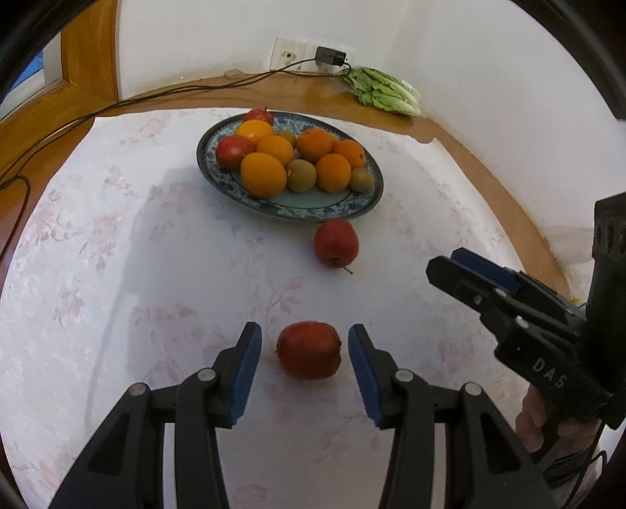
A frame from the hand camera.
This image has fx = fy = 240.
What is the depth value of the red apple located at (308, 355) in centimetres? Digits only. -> 10.8
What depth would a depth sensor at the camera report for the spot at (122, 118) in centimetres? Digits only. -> 21.7
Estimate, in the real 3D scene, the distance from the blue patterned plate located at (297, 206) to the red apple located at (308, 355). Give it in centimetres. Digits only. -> 11.8
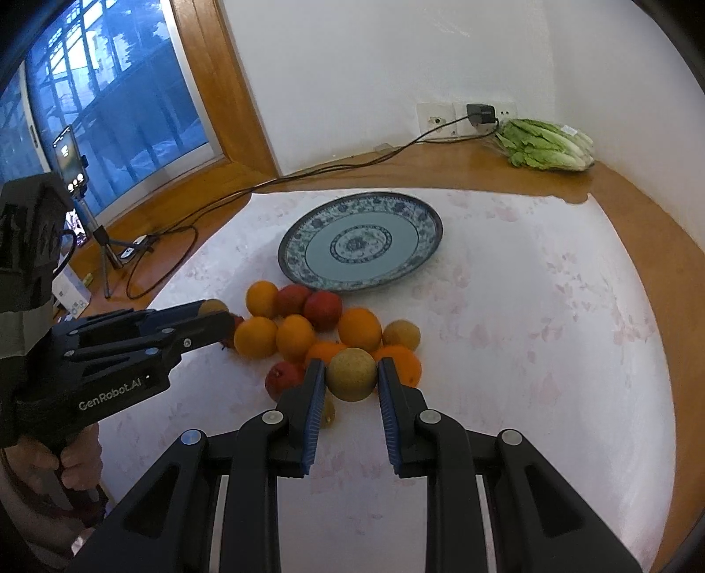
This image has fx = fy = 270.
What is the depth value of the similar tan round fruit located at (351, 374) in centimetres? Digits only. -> 10.9
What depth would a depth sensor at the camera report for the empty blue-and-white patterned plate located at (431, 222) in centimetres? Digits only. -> 27.1
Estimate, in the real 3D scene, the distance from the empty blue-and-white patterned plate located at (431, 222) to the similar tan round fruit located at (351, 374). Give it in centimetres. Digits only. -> 21.4
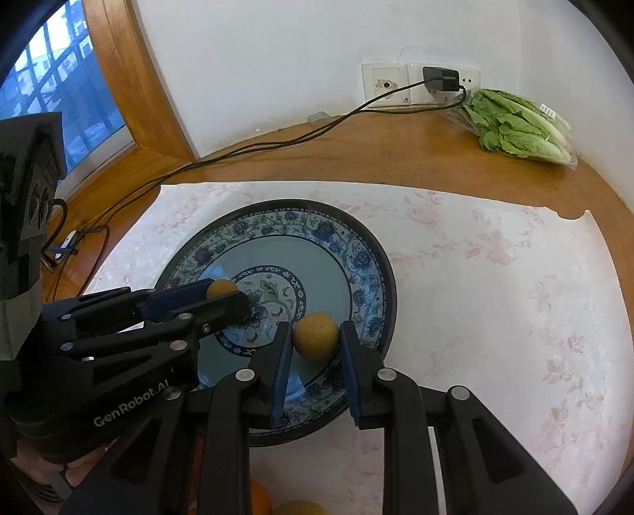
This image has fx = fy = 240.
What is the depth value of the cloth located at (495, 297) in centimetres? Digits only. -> 12.7
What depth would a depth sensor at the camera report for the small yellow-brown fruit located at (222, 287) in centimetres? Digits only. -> 14.5
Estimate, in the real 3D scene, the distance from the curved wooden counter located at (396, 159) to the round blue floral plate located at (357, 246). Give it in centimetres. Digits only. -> 16.5
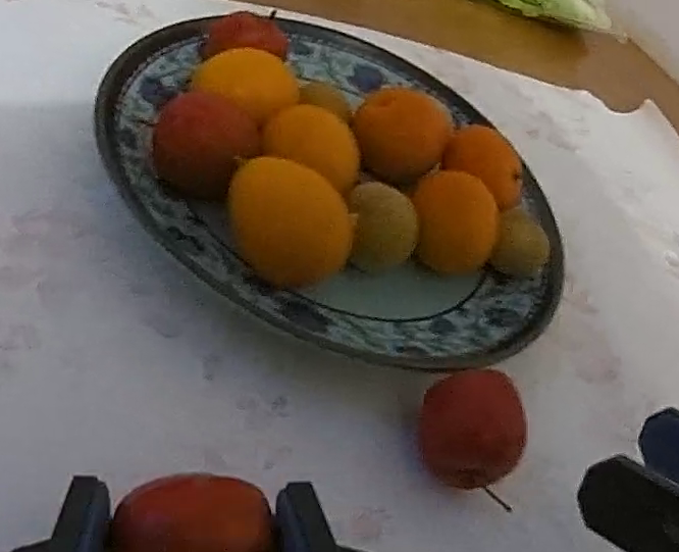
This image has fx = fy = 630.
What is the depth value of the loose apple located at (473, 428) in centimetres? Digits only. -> 15.2
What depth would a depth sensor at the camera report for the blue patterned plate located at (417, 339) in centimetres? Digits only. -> 18.5
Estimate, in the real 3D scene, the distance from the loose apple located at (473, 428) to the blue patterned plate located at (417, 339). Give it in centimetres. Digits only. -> 4.0
